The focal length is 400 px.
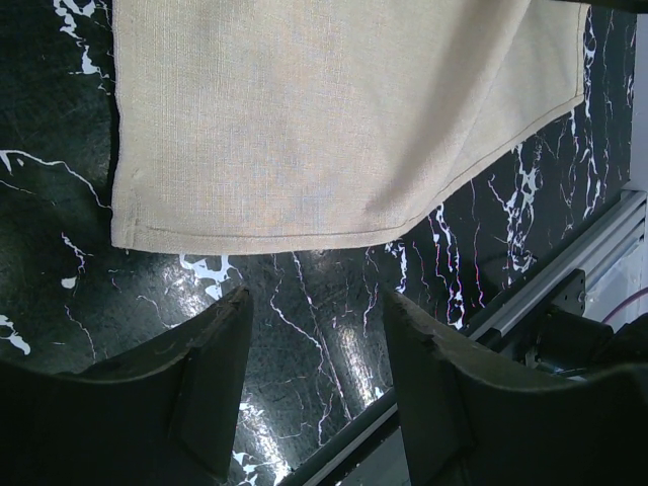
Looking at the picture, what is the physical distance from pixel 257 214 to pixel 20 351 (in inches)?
5.12

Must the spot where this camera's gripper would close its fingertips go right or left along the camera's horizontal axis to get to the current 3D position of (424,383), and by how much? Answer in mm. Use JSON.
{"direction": "right", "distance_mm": 25}

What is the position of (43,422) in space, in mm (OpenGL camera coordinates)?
(-31, -19, -43)

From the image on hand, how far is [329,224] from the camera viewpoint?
26.0 cm

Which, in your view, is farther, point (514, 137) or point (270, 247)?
point (514, 137)

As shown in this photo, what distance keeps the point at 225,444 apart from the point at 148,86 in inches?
6.35

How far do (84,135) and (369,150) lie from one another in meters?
0.167

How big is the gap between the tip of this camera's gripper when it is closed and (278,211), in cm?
10.1

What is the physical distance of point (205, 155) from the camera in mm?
206

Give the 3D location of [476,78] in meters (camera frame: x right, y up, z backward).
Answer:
(0.122, 0.136, -0.317)

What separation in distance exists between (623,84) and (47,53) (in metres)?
0.578

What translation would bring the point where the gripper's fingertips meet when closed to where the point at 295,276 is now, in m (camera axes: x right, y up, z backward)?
(-0.018, 0.000, -0.104)

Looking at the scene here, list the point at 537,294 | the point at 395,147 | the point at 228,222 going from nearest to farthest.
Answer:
the point at 228,222, the point at 395,147, the point at 537,294

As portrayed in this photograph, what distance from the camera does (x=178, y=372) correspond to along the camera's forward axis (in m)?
0.074

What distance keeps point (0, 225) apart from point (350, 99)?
0.195m

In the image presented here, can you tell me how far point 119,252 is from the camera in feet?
0.630

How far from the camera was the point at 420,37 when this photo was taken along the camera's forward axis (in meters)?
0.275

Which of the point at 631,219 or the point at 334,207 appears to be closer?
the point at 334,207

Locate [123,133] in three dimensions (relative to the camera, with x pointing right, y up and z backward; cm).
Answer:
(-9.4, 5.3, -18.2)

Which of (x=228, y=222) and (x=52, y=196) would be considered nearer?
(x=52, y=196)

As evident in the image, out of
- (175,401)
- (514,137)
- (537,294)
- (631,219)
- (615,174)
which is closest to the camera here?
(175,401)

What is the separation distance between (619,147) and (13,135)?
611 mm

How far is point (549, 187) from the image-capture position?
0.418 m

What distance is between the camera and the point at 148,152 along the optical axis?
0.190m

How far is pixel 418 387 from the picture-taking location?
0.095 metres

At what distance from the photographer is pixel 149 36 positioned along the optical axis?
0.181m

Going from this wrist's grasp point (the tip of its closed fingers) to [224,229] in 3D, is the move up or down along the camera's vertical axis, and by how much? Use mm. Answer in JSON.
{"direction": "up", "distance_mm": 29}
